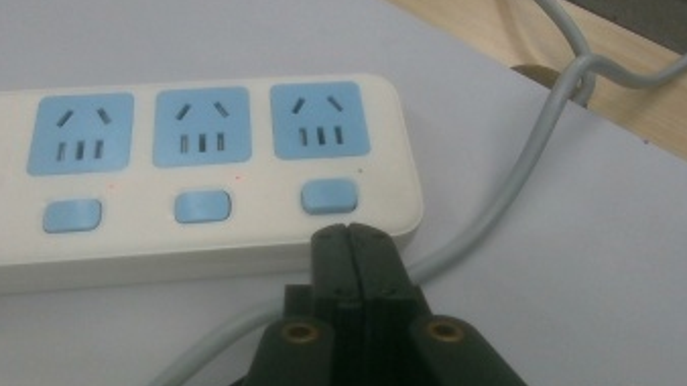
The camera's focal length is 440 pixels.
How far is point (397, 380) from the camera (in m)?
0.080
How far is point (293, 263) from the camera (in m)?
0.159
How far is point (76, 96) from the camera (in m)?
0.163
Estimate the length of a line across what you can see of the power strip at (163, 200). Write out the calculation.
Real size ~ 7.3 cm
Edge pixels: (157, 85), (168, 279)
Apparent size = sqrt((168 - 157)**2 + (279 - 85)**2) = 194 px
